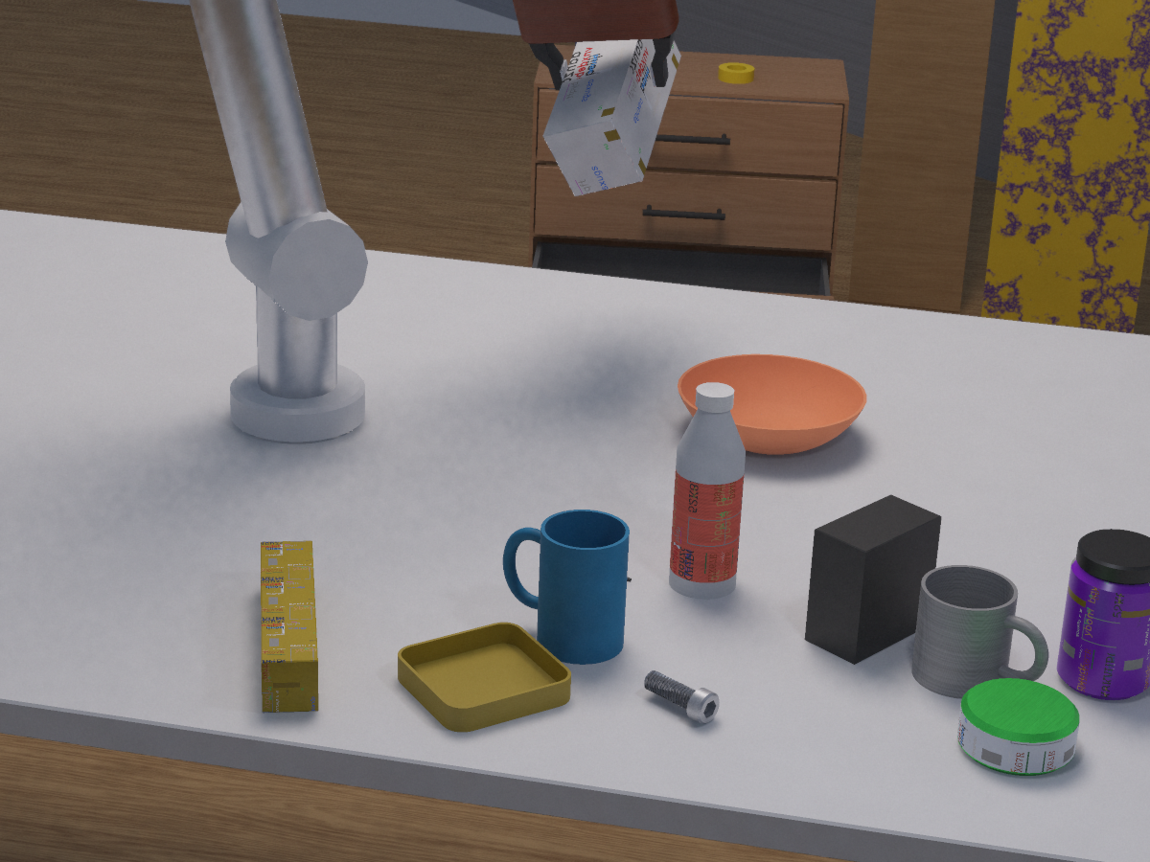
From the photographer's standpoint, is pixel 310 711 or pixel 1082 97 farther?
pixel 1082 97

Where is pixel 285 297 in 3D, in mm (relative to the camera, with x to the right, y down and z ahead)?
(-256, -118, 2078)

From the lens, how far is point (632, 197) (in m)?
3.884

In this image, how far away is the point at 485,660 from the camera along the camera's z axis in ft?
5.887

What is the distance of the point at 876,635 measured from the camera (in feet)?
5.979

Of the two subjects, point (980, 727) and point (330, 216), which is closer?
point (980, 727)

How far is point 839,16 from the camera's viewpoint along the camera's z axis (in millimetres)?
5748

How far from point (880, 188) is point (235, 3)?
284.7cm

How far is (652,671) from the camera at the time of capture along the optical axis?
175.5 cm

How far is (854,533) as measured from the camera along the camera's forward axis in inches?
70.85

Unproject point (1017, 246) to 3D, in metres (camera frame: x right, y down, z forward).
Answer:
(0.682, -0.285, 3.634)

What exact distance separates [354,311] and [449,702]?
78.4 centimetres

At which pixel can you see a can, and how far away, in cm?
(1018, 727), 167.3 cm

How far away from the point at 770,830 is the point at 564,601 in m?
0.255

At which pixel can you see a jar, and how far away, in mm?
[1108,616], 1746 mm

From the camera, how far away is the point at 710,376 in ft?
7.319

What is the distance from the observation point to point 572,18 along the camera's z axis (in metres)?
2.154

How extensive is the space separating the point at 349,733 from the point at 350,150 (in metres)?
3.967
